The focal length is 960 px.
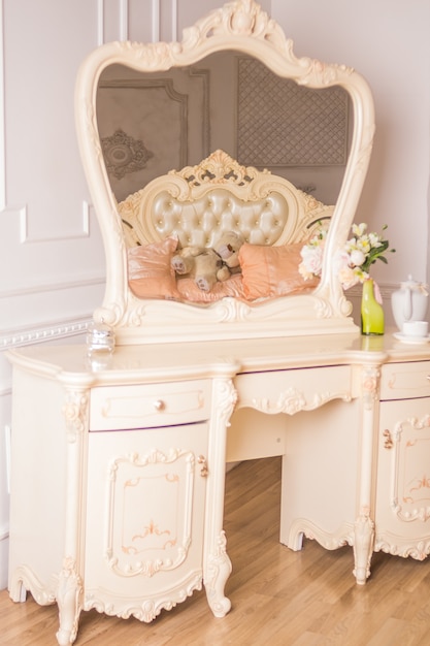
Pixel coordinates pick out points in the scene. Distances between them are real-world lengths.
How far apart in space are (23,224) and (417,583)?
1747mm

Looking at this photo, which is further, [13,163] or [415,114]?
[415,114]

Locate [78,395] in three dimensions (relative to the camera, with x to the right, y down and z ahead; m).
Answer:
(-0.37, 0.20, 2.60)

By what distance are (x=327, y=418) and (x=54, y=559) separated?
3.60 ft

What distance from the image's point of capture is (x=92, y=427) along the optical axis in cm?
265

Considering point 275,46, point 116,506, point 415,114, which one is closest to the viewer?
point 116,506

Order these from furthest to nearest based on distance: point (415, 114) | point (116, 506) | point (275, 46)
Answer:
point (415, 114) > point (275, 46) > point (116, 506)

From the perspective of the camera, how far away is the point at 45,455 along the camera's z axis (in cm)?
278

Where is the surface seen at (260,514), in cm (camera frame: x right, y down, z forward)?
(18, 75, 379)

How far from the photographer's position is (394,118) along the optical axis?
4133 mm

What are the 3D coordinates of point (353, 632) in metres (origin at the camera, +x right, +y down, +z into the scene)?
(0.41, 0.91, 2.84)

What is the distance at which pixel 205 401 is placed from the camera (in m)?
2.81

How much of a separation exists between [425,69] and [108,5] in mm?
1472

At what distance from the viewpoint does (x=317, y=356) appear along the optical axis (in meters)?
3.01

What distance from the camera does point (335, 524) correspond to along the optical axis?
3.34 m

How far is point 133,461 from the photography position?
2.71 m

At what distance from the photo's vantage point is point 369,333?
3.45m

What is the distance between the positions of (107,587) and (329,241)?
1.43 m

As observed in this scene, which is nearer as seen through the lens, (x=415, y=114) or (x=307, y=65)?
(x=307, y=65)

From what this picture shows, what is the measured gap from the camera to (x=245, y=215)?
3.27 meters

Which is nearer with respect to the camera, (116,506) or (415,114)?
(116,506)

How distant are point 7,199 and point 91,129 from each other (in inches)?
13.4

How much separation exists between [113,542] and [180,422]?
0.39m
